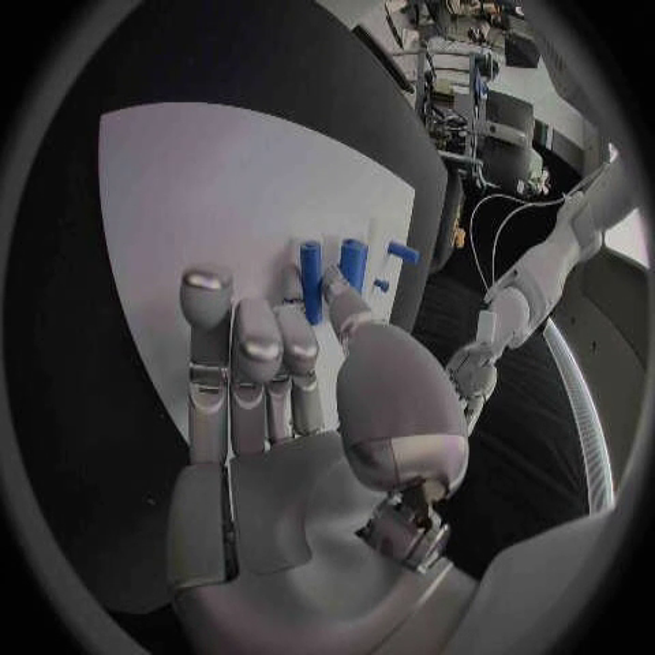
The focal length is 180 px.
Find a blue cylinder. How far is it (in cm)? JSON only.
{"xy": [354, 253], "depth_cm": 14.3}
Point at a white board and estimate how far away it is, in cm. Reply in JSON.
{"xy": [183, 184], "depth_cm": 6.4}
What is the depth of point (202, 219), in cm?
7.8
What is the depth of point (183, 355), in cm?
9.5
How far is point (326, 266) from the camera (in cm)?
16.3
